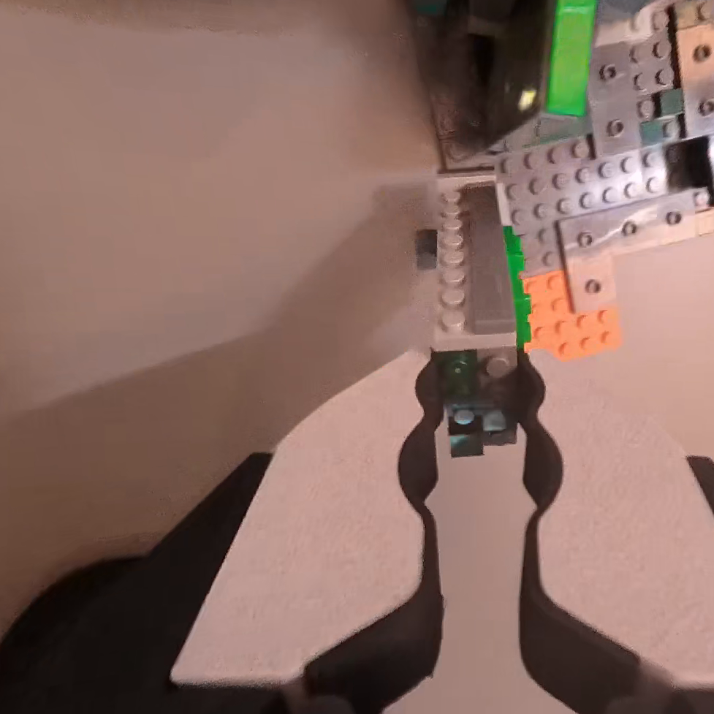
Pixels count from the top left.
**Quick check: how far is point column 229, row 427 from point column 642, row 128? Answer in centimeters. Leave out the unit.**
17.1

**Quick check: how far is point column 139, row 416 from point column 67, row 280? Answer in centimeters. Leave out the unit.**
4.6

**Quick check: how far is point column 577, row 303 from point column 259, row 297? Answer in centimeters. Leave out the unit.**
10.7

